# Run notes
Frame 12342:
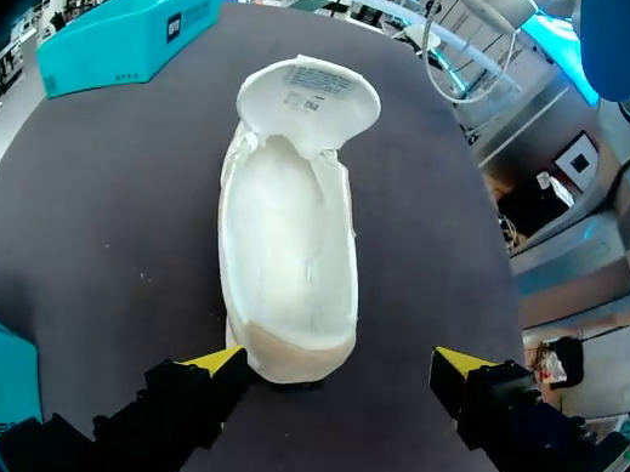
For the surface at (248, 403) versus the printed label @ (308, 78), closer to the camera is the printed label @ (308, 78).
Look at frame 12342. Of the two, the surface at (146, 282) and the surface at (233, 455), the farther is the surface at (146, 282).
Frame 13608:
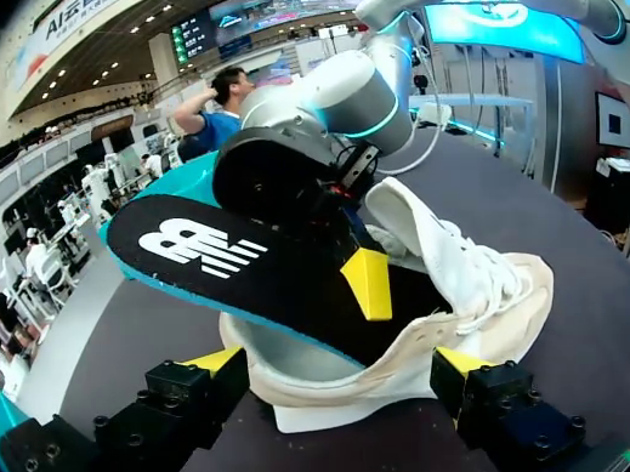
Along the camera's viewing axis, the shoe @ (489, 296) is 13.3 cm out.
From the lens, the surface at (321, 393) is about 13.0 cm away.
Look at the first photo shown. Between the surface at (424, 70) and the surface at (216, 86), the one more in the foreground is the surface at (216, 86).
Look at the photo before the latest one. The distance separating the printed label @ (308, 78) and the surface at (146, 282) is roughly 20.9 cm.
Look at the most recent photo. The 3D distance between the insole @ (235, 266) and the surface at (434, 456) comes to 19.1 cm.
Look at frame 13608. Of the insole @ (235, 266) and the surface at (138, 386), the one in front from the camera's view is the insole @ (235, 266).
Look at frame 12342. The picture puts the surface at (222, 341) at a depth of 19.4 cm.
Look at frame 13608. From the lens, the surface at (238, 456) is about 15.4 cm away.
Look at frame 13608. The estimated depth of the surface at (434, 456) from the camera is 12.0 cm.
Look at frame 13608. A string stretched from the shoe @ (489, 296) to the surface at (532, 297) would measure 5.4 cm.
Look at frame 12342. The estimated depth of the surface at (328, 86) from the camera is 12.5 cm.
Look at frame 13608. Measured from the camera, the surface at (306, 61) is 560.6 cm away.
